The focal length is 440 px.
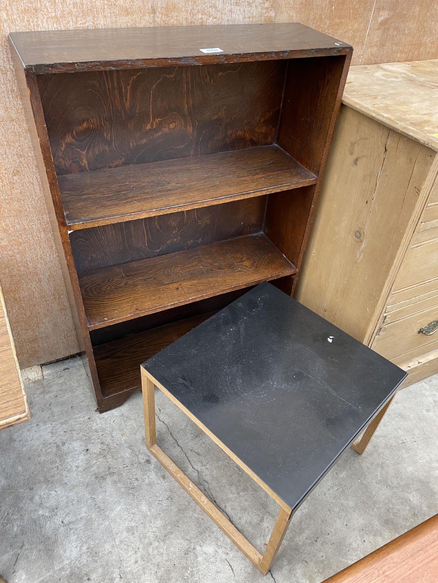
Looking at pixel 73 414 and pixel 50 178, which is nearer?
pixel 50 178

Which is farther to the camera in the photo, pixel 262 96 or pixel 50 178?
pixel 262 96

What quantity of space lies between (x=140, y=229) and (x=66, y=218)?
1.50 feet

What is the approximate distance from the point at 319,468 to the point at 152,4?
4.55 ft

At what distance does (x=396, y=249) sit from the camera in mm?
1340

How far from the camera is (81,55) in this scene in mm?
1027

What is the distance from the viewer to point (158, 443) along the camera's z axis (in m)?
1.70

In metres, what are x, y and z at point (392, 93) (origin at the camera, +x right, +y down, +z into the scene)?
(0.57, -0.65, 1.43)

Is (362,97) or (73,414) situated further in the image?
(73,414)

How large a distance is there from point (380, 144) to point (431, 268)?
0.48 meters

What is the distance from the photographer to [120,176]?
1401mm

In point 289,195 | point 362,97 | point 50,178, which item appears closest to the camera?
point 50,178

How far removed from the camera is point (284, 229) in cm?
176

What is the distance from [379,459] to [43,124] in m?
1.63

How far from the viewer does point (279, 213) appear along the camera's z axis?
1.77m

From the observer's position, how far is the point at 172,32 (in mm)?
1250

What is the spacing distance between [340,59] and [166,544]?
5.25 feet

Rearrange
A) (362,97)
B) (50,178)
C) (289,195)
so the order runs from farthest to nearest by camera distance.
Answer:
1. (289,195)
2. (362,97)
3. (50,178)

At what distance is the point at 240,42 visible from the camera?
3.95ft

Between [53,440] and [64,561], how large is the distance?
1.46 feet

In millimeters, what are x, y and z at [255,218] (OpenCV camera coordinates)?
(159, -314, 1878)

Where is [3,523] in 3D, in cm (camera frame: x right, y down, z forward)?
(-72, 77, 145)

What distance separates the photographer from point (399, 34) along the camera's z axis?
166 centimetres
